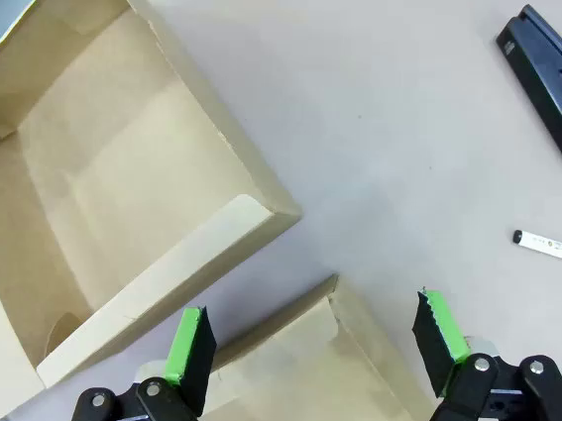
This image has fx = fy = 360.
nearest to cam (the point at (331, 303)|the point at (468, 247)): the point at (331, 303)
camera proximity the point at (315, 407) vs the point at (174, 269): the point at (174, 269)
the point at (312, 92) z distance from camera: 25 centimetres
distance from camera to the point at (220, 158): 25 centimetres
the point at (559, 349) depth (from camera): 20 centimetres
